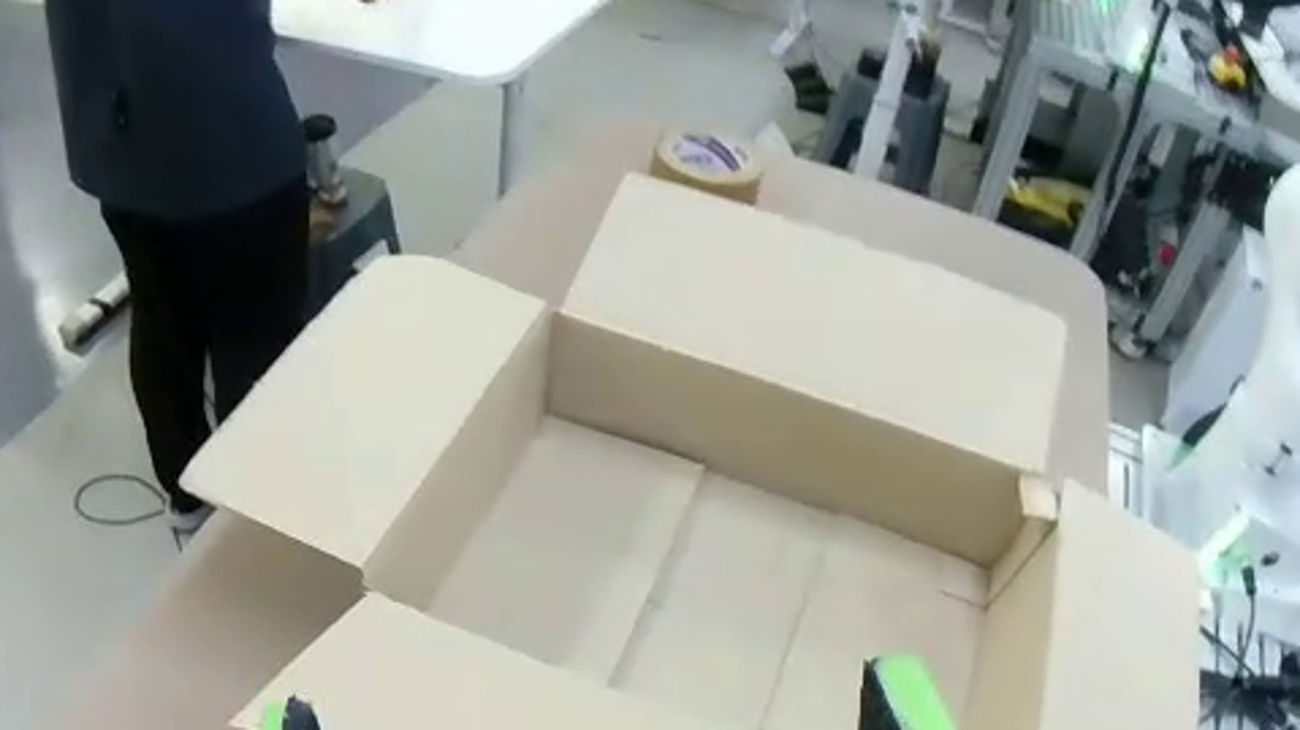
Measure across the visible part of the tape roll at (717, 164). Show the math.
True span ≈ 10.1 cm
Edge pixels: (658, 148), (760, 177)
Apparent span = √((760 - 658)² + (177 - 148)²) = 106 px
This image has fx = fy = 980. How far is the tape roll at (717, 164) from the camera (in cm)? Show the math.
Depth = focal length · true span / apparent span = 980 · 10.1 / 106 = 93.4 cm
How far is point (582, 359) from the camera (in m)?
0.671
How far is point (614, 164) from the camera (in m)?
0.976
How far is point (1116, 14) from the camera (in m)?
2.035
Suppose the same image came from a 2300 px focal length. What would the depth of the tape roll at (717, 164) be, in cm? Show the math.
Depth = focal length · true span / apparent span = 2300 · 10.1 / 106 = 219.2 cm
